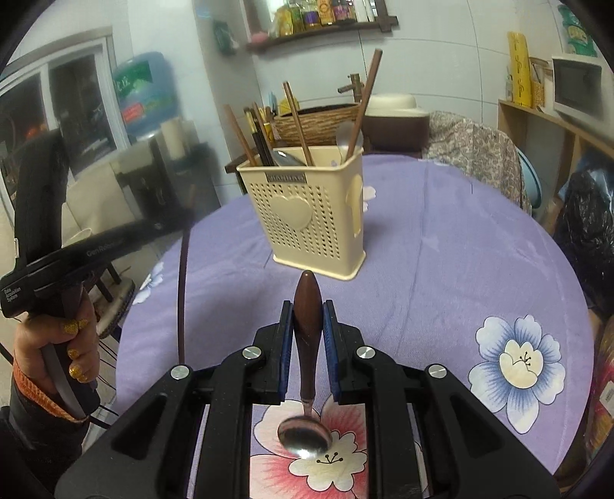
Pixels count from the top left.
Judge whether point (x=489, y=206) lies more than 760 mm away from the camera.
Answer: no
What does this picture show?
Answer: A black gripper holding a brown-handled spoon or ladle above a purple floral table, with a cream utensil holder further back.
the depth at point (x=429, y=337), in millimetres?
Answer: In this image, the depth of point (x=429, y=337) is roughly 214 mm.
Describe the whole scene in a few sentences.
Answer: A black gripper holds a spoon or ladle with a brown handle over a table with a purple, flower-patterned cover. A cream holder full of utensils stands on the table, with a brown basket behind it. On the left a hand grips another black device, and a shelf, a large water bottle and a microwave-like appliance are in the background.
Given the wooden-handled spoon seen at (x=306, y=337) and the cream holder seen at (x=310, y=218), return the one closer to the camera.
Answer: Of the cream holder seen at (x=310, y=218) and the wooden-handled spoon seen at (x=306, y=337), the one nearer the lens is the wooden-handled spoon.
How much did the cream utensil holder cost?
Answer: Can't tell from the photo.
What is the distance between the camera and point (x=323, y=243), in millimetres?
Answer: Looking through the camera, point (x=323, y=243) is about 284 mm away.
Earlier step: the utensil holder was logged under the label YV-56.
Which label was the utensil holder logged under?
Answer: YV-56
